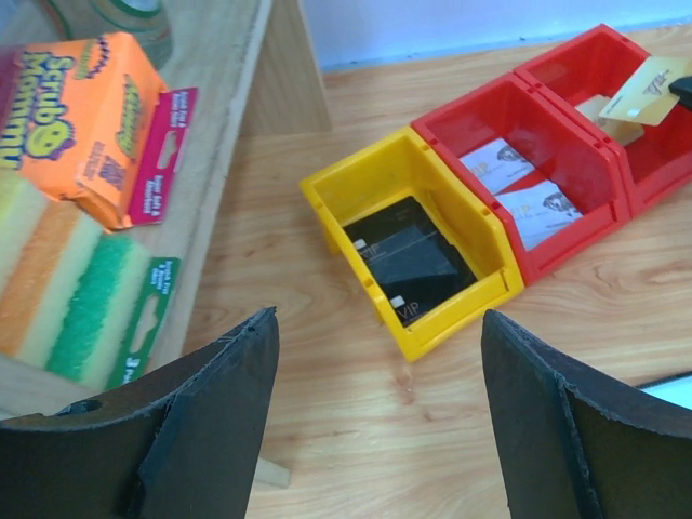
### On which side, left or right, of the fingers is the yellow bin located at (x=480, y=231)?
Right.

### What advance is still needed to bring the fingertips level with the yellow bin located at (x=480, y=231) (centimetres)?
18.9 centimetres.

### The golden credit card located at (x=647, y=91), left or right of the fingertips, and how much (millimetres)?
Right 228 millimetres.

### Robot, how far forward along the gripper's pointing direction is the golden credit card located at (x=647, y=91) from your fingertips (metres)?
0.288 metres.

